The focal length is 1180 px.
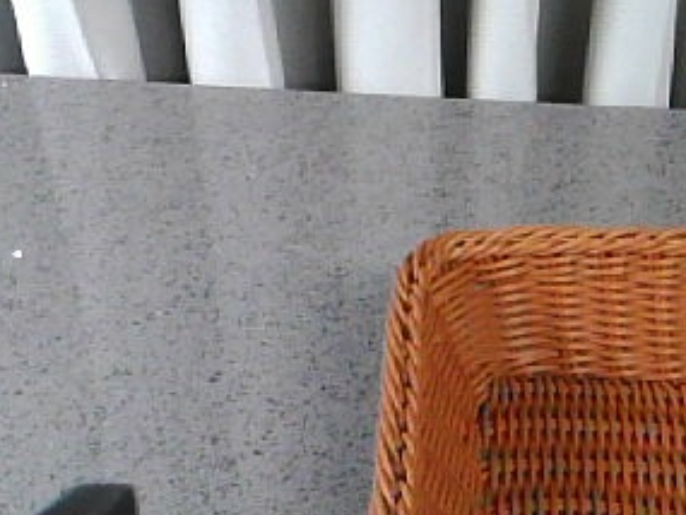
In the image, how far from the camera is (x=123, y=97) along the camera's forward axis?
716 mm

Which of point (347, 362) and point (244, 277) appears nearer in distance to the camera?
point (347, 362)

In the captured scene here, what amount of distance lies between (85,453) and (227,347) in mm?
78

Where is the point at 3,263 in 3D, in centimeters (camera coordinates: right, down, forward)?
(-16.1, 0.3, 60.1)

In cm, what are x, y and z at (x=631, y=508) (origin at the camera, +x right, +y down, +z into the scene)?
(11.1, 9.7, 44.5)

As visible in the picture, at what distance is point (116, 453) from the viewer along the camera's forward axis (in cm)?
50.2

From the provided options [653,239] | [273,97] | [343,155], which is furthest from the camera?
[273,97]

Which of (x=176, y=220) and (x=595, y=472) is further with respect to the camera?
(x=176, y=220)

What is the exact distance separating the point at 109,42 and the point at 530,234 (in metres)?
0.33

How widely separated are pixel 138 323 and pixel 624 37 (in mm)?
322

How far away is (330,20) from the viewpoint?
0.73 m

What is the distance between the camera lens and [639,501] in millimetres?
447

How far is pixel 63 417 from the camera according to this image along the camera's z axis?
1.704 ft

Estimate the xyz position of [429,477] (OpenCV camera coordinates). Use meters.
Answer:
(0.031, 0.078, 0.420)

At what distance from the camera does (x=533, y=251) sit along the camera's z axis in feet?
1.60

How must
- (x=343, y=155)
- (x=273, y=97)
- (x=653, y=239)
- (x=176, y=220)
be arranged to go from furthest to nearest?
(x=273, y=97)
(x=343, y=155)
(x=176, y=220)
(x=653, y=239)

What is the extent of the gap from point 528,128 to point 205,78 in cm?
19.8

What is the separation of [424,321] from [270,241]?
0.16m

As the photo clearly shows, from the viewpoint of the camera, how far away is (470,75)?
0.71m

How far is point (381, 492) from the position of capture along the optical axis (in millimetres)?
395

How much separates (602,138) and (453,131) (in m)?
0.09

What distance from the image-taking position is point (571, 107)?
0.69 meters

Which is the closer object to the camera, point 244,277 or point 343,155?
point 244,277
